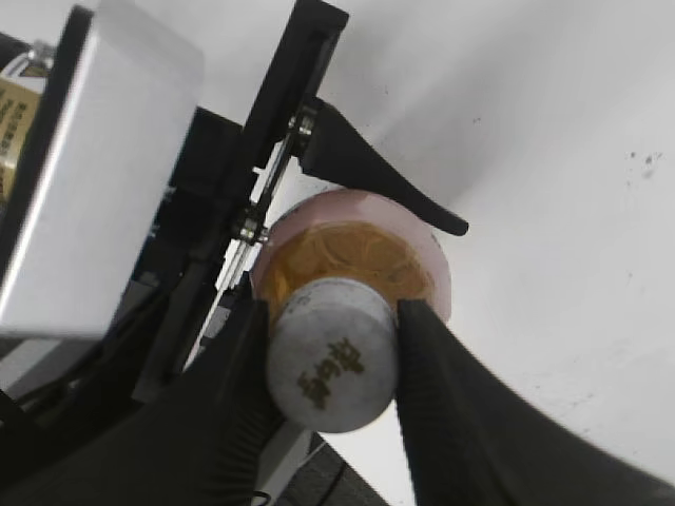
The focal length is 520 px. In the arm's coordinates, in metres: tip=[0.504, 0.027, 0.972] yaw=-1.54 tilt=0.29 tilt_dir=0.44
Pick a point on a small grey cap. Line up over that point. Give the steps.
Small grey cap: at (331, 353)
Spot straight below the gripper: (335, 341)
Gap right in the image: about 0.000 m
Gap up in the image: about 0.004 m
Image right, in the arm's axes = (cos(yaw), sin(yaw)) = (cos(-1.54), sin(-1.54)) = (0.031, -1.000)
Image up, in the arm's axes = (-sin(yaw), cos(yaw)) = (1.000, 0.031)
Move = gap right * image right + gap up * image up = 0.000 * (0.031, -1.000) + 0.004 * (1.000, 0.031) = (0.004, 0.000) m
New position = tip + move = (0.504, 0.027) + (0.004, 0.000) = (0.508, 0.027) m
Distance to move = sqrt(0.004^2 + 0.000^2) = 0.004 m
Lined up before moving (within 0.02 m)? 0.004 < 0.02, so yes
